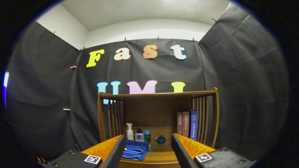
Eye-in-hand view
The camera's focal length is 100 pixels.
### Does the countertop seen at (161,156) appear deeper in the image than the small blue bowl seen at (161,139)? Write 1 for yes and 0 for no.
0

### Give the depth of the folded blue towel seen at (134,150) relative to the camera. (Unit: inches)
I'd estimate 17.3 inches.

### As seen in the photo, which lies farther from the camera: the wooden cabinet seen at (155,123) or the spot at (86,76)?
I'd go with the spot at (86,76).

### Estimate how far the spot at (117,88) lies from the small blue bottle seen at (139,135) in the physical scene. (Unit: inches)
Close to 38.2 inches.

